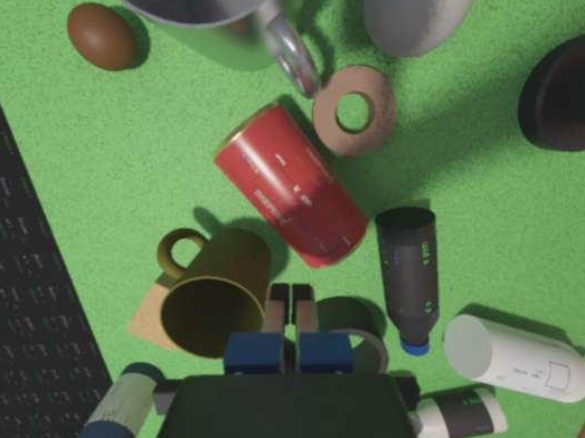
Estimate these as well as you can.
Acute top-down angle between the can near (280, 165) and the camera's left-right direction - 51°
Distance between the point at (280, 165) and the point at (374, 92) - 98 millimeters
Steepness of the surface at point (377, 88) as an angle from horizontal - 0°
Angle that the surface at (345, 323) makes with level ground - 88°
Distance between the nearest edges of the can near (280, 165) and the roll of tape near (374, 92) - 11 millimeters
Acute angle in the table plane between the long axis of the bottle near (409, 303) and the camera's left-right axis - 77°
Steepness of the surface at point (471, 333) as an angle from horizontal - 90°
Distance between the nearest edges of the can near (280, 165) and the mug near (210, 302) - 27 millimeters
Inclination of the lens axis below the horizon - 69°
